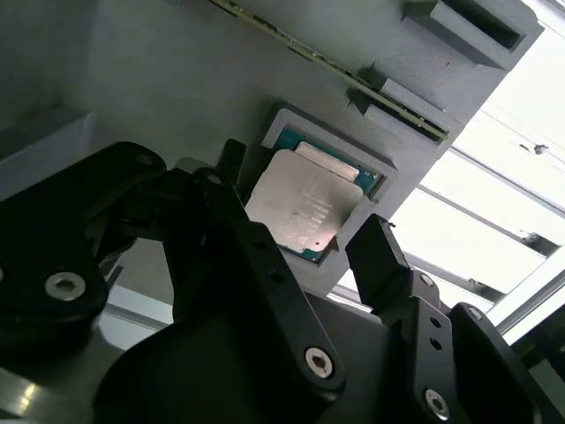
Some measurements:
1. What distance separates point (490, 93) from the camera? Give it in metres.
Looks like 0.141 m.
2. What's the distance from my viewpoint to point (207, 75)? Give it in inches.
Roughly 5.5 in.
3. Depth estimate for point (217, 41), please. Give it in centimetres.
About 13.3 cm.
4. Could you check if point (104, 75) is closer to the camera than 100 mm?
no
